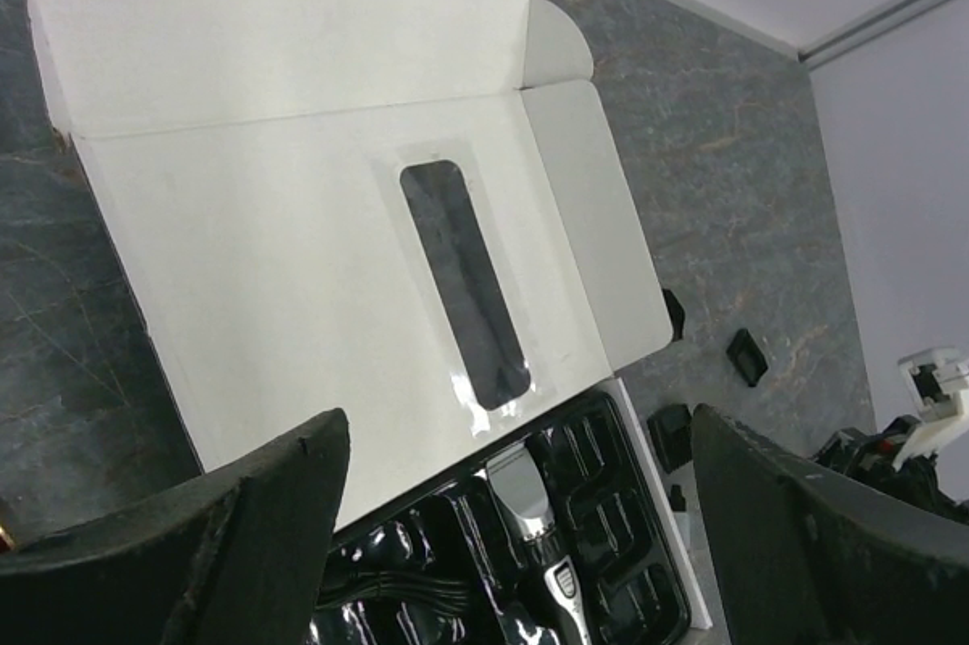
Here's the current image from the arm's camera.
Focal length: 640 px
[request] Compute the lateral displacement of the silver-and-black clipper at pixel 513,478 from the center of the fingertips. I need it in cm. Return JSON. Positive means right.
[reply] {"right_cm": -0.6}
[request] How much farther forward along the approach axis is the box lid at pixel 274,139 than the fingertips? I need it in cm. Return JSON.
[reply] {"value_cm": 19.9}
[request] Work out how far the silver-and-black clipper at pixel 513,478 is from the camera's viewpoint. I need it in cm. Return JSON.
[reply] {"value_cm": 40.8}
